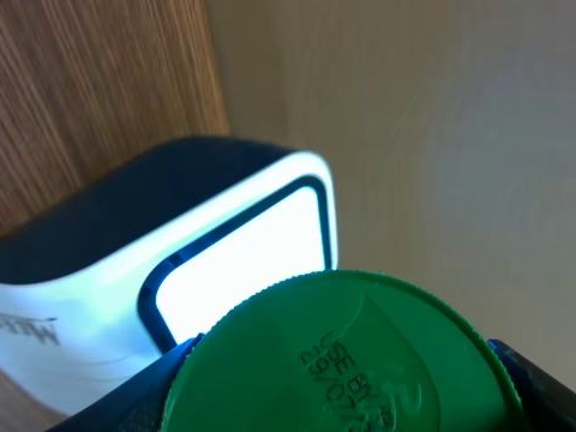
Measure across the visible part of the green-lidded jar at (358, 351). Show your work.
Physical size ≈ 5.5 cm
Edges: (193, 351), (491, 351)
Size in pixels = 491 - 193 = 298 px
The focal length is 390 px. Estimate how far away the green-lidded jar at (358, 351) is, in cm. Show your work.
Distance = focal length · physical size / size in pixels = 390 · 5.5 / 298 = 7.2 cm
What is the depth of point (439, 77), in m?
0.182
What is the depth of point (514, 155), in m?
0.189
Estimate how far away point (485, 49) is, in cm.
16.8
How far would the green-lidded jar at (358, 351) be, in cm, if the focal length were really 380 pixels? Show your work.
Distance = focal length · physical size / size in pixels = 380 · 5.5 / 298 = 7.0 cm
